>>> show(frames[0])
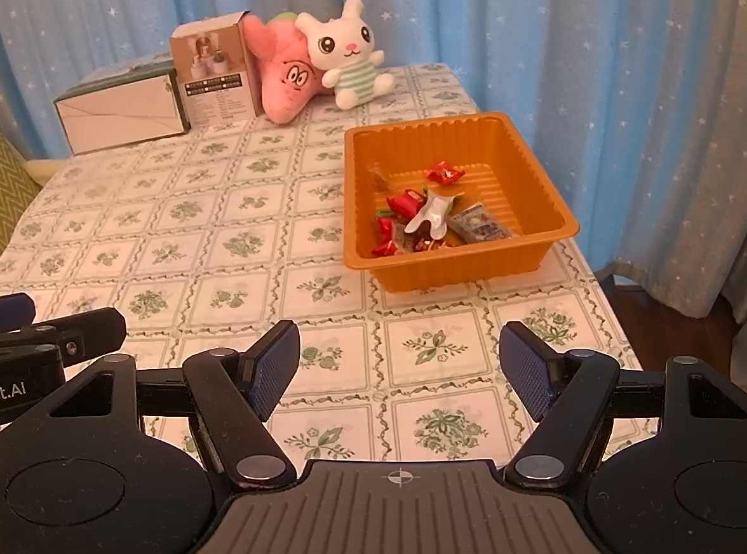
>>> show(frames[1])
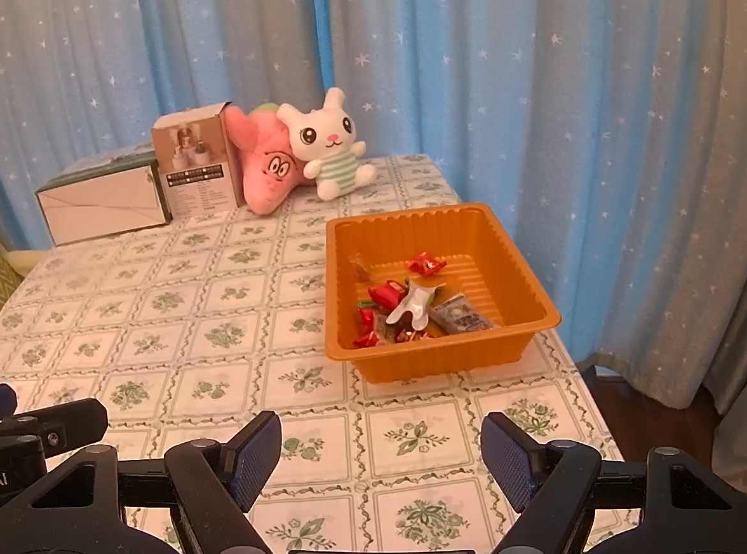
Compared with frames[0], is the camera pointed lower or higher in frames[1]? higher
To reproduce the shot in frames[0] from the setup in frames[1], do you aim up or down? down
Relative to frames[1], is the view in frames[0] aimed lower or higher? lower
